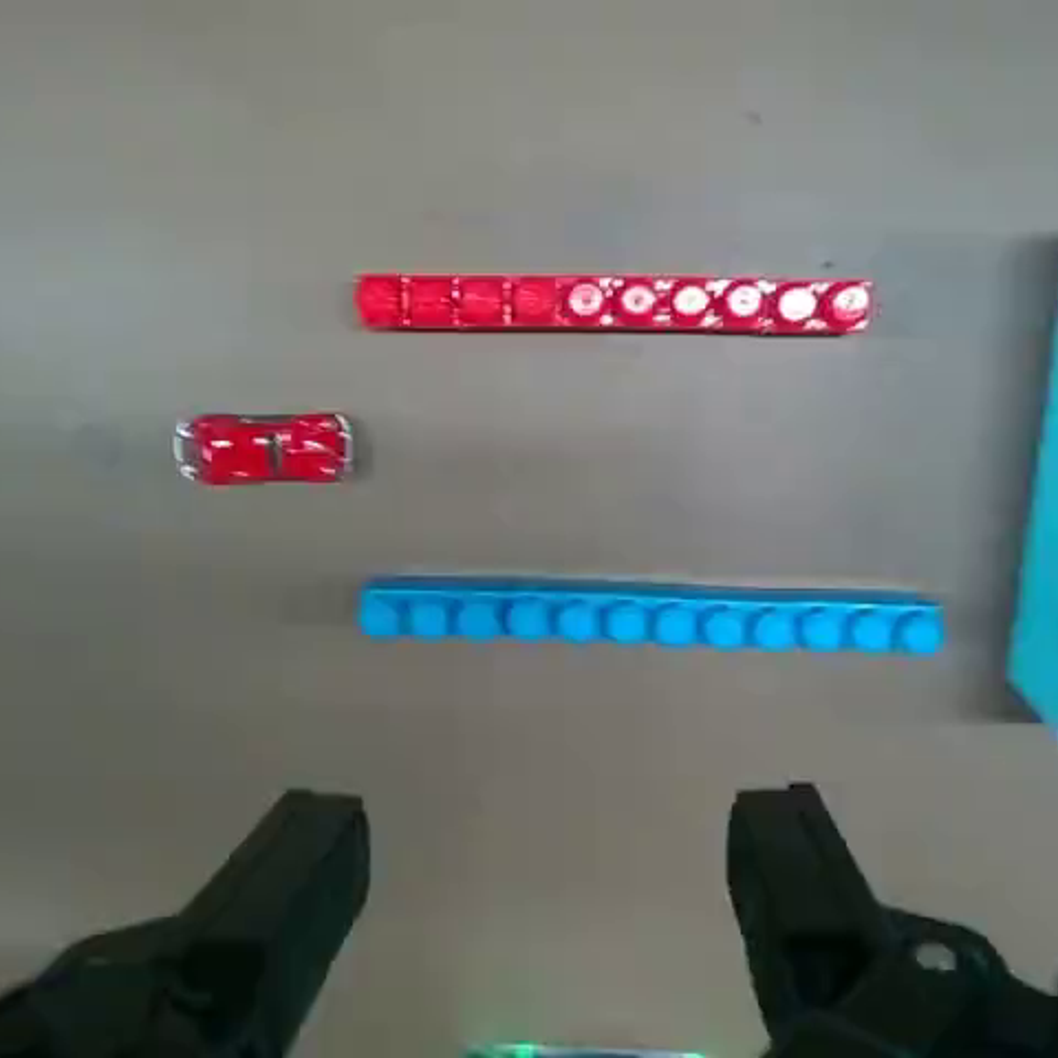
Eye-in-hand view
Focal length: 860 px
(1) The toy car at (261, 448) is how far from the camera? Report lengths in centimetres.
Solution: I'd estimate 54.4 centimetres.
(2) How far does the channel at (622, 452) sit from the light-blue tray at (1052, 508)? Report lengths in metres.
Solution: My estimate is 0.277 metres.
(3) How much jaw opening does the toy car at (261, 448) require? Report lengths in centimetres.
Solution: About 4.3 centimetres, judging by the image.
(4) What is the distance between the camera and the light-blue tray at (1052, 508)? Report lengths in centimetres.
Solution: The depth is 54.0 centimetres.
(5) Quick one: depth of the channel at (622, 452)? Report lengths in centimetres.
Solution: Depth: 57.1 centimetres.
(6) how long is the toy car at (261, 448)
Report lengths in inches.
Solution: It's about 4.8 inches long.
